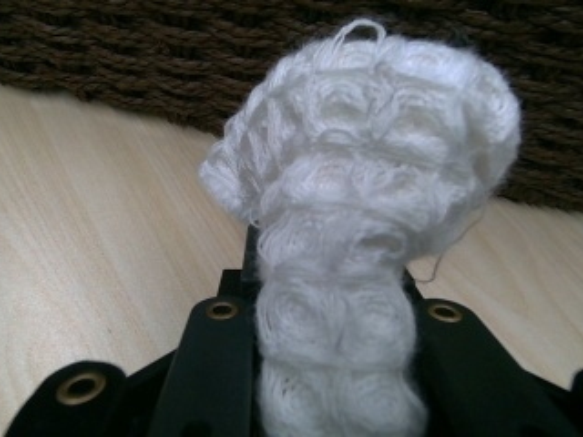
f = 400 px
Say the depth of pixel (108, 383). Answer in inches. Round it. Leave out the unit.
2
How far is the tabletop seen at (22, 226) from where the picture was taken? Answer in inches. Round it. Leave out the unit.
6
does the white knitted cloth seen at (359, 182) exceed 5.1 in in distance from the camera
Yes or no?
No.
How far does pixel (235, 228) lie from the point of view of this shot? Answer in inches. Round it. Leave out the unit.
7
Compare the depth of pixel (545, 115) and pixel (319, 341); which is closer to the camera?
pixel (319, 341)
